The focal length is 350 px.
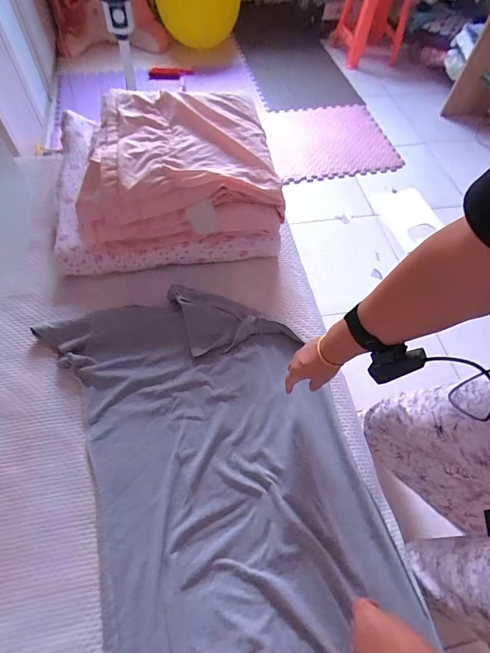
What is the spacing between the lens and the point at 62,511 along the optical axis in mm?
620

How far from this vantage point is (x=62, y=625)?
0.544 m

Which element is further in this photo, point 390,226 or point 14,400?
point 390,226

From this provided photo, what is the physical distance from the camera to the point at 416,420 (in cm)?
73.3

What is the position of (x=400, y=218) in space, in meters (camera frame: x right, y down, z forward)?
(0.789, -0.549, 1.791)

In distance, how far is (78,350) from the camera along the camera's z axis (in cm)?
75.0

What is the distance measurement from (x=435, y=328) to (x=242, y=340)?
438 mm

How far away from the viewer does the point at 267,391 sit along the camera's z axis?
28.90 inches

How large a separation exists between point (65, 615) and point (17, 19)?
2559 mm

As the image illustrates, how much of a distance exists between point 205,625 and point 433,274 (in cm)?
61.1

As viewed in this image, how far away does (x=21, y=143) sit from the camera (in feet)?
6.613

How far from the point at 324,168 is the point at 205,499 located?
6.046ft

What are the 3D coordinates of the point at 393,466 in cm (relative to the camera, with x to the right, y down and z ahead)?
(43.6, 41.1, 103.5)

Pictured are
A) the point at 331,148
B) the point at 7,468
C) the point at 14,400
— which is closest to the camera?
the point at 7,468

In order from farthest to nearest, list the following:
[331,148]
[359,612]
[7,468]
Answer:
[331,148], [7,468], [359,612]

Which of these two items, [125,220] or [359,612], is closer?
[359,612]

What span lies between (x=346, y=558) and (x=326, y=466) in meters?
0.145

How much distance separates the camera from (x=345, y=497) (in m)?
0.640

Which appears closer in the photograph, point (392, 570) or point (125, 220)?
point (392, 570)

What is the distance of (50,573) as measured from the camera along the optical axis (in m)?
0.577

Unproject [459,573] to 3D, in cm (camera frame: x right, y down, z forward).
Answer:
(39.6, 45.7, 65.3)

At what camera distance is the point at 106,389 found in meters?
0.724

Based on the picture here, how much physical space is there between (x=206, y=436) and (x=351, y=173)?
5.820ft
